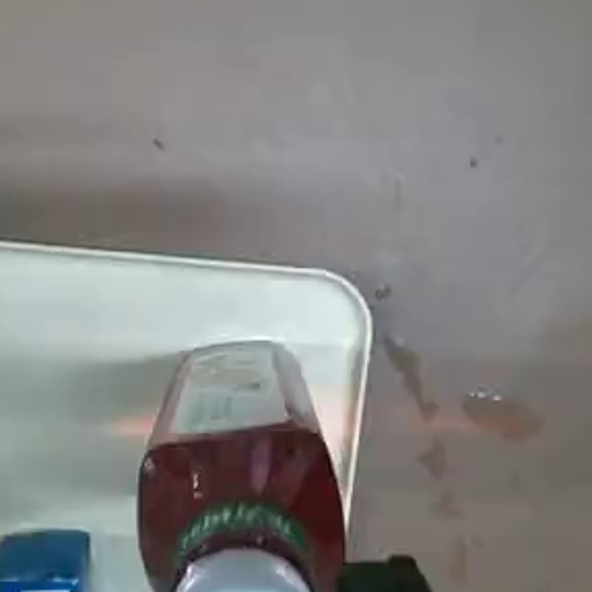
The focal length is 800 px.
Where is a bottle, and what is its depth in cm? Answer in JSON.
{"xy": [240, 504], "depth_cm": 24.7}
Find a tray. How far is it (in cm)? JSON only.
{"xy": [29, 353], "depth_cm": 44.7}
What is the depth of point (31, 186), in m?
0.434
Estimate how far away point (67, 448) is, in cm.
45.6
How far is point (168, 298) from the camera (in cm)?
44.1
